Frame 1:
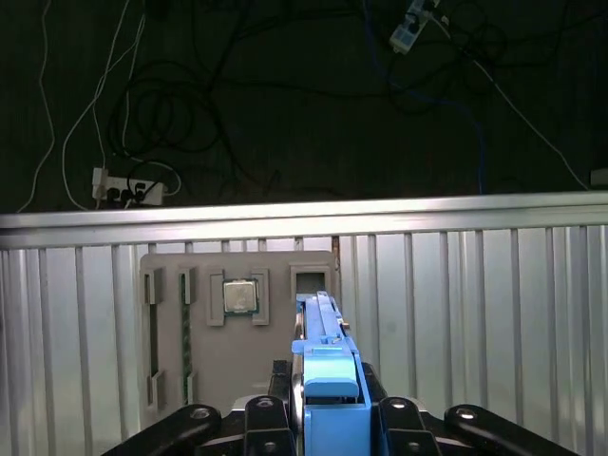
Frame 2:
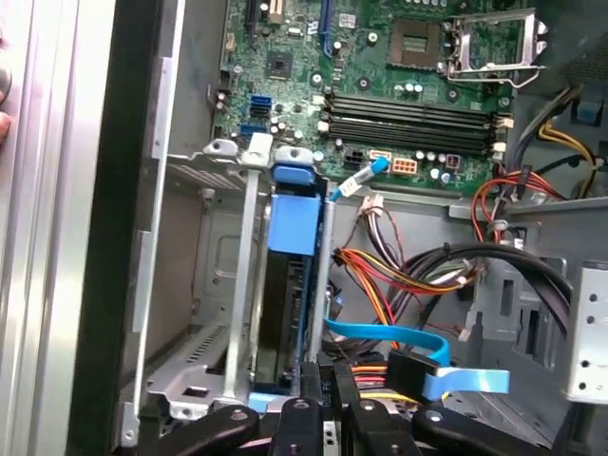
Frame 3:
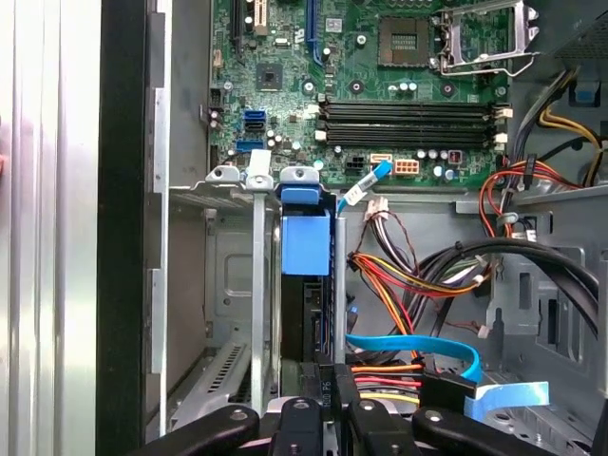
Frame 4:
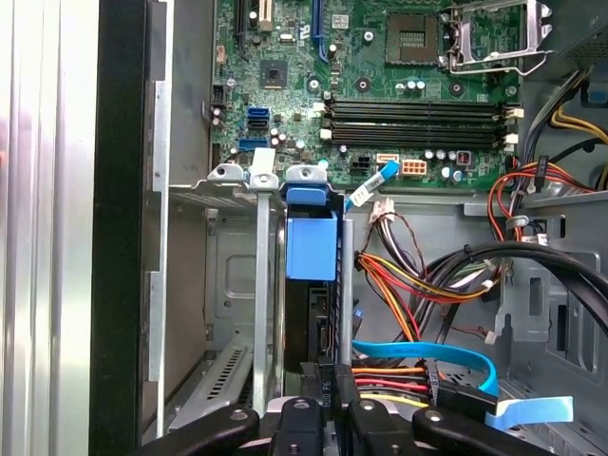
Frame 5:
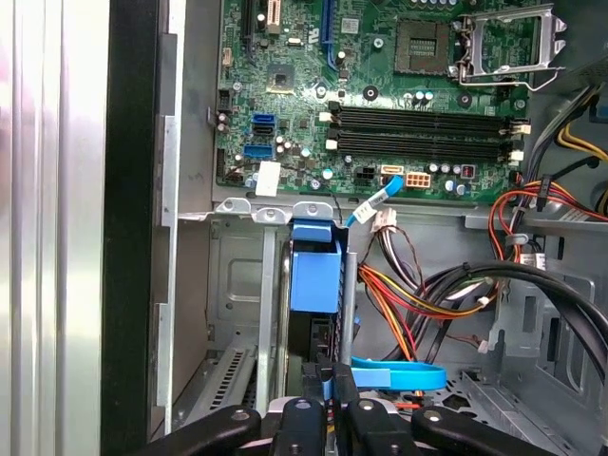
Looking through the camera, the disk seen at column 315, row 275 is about 0.165 meters away.
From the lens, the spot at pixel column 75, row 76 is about 0.312 meters away.
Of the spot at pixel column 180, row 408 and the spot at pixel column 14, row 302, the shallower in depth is the spot at pixel column 180, row 408.
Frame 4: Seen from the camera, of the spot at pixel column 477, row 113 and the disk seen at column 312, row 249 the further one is the spot at pixel column 477, row 113.
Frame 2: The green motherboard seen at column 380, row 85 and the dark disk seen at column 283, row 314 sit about 0.224 meters from each other.
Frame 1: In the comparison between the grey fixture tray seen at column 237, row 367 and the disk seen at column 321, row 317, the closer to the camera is the disk.
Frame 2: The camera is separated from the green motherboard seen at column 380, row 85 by 0.314 meters.
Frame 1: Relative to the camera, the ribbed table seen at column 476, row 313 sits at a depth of 0.417 meters.
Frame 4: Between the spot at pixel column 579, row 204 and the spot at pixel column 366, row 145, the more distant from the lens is the spot at pixel column 366, row 145.
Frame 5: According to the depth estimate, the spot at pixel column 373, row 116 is 0.293 meters from the camera.
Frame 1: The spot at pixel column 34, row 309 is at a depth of 0.404 meters.
